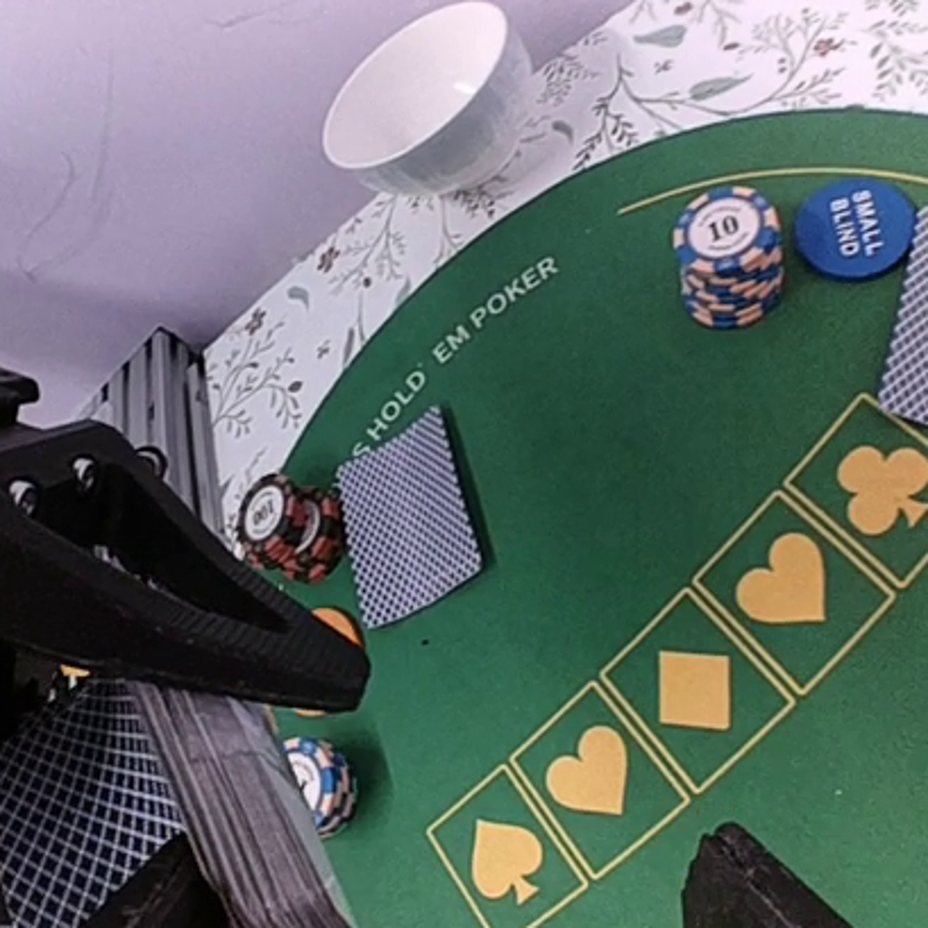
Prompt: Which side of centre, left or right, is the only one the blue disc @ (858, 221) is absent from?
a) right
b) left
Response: b) left

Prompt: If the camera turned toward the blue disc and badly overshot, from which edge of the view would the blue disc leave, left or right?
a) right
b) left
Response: b) left

